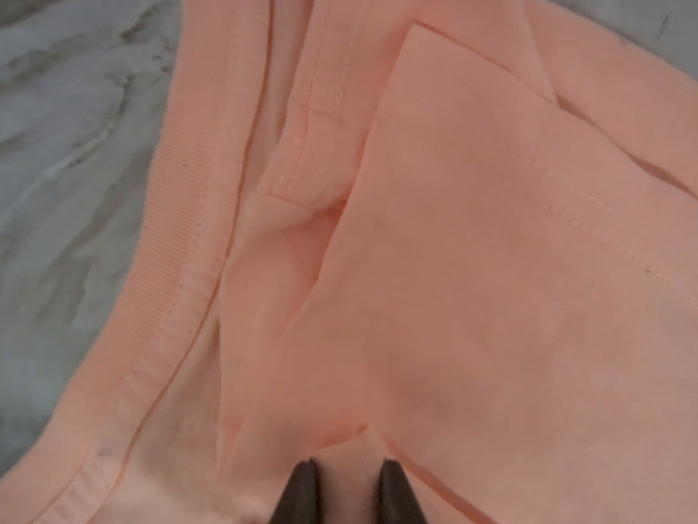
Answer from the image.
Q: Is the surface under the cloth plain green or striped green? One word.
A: Neither
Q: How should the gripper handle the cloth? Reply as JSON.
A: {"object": "cloth", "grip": "pinch a raised fold or edge", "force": "gentle", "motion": "lift slowly to avoid bunching"}
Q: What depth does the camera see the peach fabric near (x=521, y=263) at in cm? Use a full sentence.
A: The z-distance from the camera to the peach fabric near (x=521, y=263) is 11 centimetres.
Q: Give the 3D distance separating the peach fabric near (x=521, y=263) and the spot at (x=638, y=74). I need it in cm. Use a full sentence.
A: The Euclidean distance from the peach fabric near (x=521, y=263) to the spot at (x=638, y=74) measures 6 centimetres.
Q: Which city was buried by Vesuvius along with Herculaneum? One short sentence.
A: Pompeii was buried by the eruption of Vesuvius in AD 79.
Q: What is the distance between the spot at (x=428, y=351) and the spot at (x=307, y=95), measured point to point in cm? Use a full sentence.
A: The vector from the spot at (x=428, y=351) to the spot at (x=307, y=95) has a length of 7 centimetres.
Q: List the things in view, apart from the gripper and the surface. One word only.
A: Garment
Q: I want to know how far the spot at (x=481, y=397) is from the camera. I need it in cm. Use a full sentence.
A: The camera sees the spot at (x=481, y=397) at a depth of 11 centimetres.
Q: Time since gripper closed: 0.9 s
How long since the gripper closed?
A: The gripper closed 0.9 s ago.
